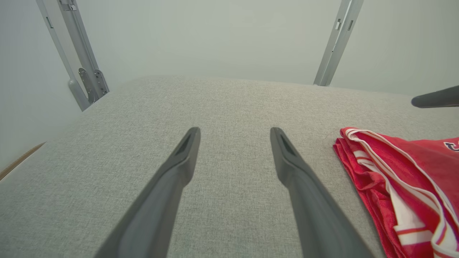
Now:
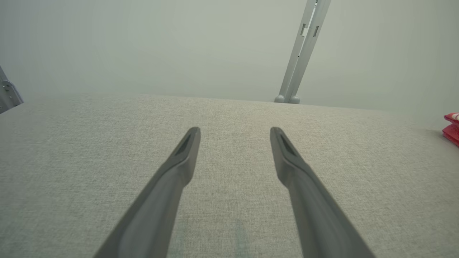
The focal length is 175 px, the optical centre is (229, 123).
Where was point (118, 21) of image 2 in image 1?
[183, 23]
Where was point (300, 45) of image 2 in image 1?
[335, 38]
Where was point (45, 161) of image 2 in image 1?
[168, 107]
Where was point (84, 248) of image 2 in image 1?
[205, 141]
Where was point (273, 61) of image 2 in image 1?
[309, 53]
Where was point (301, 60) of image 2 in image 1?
[335, 52]
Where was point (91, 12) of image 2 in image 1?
[165, 16]
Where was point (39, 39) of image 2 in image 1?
[124, 37]
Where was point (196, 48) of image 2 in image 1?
[243, 42]
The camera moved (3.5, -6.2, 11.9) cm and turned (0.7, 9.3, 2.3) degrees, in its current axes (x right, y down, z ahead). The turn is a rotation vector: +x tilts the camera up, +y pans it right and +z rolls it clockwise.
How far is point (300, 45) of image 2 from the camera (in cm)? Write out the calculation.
In image 1: (335, 38)
Lens distortion: small
With the camera's turn undone = (335, 38) rotated by (-0.7, -9.3, -2.3) degrees = (296, 44)
Parallax in x = 296 - 300 = -4 px, too small to triangulate
Depth by eye ≈ 59.2 cm
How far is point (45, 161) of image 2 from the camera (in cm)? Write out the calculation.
In image 1: (168, 107)
Lens distortion: too large to triangulate
Depth by eye ≈ 17.9 cm
